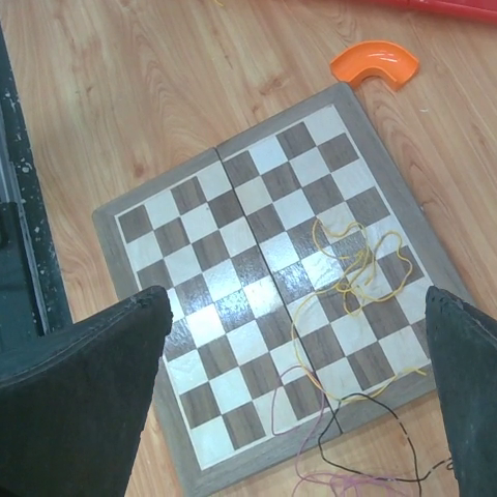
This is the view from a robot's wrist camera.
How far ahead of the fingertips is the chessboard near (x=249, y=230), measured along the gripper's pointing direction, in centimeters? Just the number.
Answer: 19.2
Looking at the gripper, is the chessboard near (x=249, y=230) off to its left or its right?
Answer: left
